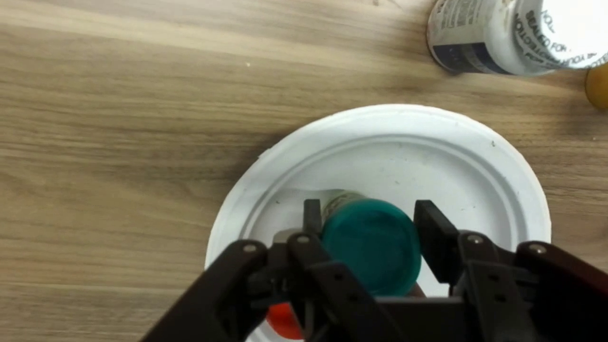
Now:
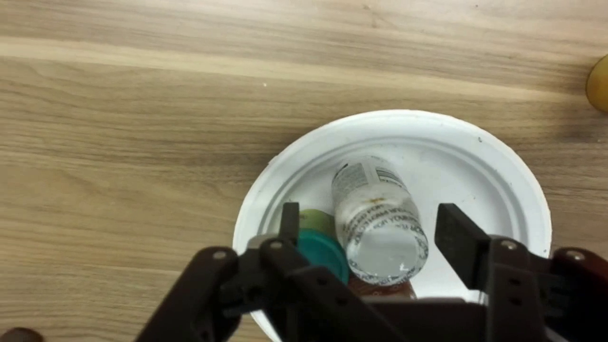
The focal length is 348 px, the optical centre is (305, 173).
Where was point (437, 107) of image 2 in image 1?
[438, 98]
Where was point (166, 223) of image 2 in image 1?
[120, 230]
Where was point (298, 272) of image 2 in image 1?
on the gripper
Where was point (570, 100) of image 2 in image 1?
[569, 96]
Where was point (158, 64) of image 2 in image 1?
[115, 32]
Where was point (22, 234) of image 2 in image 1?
out of view
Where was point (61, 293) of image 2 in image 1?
out of view
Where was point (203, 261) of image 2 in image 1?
on the gripper
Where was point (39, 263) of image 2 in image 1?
out of view
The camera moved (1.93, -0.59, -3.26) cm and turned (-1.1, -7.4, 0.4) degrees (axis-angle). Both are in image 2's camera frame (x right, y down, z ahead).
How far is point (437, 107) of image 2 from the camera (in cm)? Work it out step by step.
In image 1: (438, 98)
Lens distortion: small
Without the rotation = (438, 98) rotated by (1.1, 7.4, -0.4) degrees = (493, 85)
Disparity in x = 493 - 437 = 56 px
Pixels from centre = 493 - 305 = 188 px
Depth = (focal length * move right - pixels from centre * move ahead) / disparity = (348 * 1.93 - 188 * (-3.26)) / 56 = (671.64 - (-612.88)) / 56 = 1284.52 / 56 = 22.9 cm
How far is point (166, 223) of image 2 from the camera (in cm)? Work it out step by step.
In image 1: (120, 230)
Lens distortion: small
Without the rotation = (120, 230) rotated by (1.1, 7.4, -0.4) degrees = (175, 221)
Disparity in x = 175 - 166 = 9 px, too small to triangulate
Depth by eye ≈ 26.0 cm
